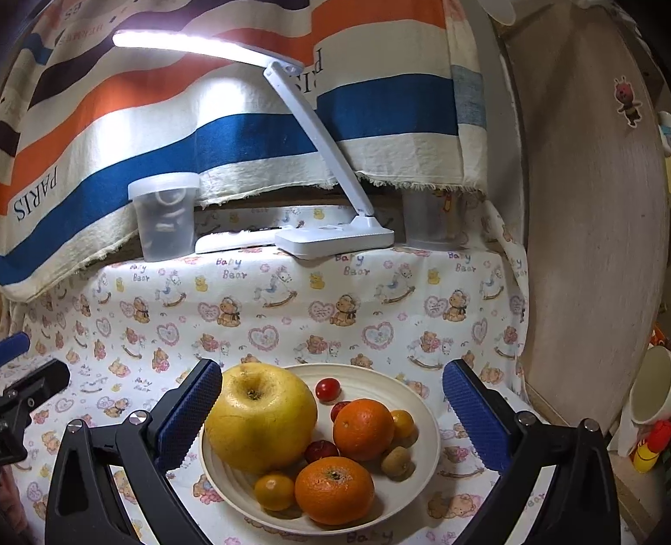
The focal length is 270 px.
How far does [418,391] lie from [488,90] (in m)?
0.45

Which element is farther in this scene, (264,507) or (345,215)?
(345,215)

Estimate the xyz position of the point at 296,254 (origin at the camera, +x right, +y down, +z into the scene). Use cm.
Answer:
(-3.9, -1.9, 26.4)

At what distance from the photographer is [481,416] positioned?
0.07 m

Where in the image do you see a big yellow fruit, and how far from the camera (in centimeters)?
(258, 420), 14.2 centimeters

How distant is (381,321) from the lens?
0.979ft

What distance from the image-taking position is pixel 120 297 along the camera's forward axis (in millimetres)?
270

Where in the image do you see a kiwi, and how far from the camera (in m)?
[397, 462], 0.153 m

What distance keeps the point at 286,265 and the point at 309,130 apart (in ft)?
0.51

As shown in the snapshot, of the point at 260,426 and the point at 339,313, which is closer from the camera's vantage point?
the point at 260,426

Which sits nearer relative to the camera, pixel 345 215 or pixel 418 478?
pixel 418 478

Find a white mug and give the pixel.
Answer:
(653,384)

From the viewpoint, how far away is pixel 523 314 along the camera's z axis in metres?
0.26

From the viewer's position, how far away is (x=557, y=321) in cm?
21.8

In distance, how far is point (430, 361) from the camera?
0.28 meters

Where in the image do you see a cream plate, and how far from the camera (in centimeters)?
[402, 389], 23.7 centimeters

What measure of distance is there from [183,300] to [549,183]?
45.2 centimetres

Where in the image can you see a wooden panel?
(593, 251)

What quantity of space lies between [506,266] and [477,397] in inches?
11.25

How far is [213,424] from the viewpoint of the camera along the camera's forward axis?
5.56 inches

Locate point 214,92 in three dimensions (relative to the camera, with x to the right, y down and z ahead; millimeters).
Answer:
(-154, -235, 259)

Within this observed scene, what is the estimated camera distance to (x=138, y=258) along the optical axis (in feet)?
1.03
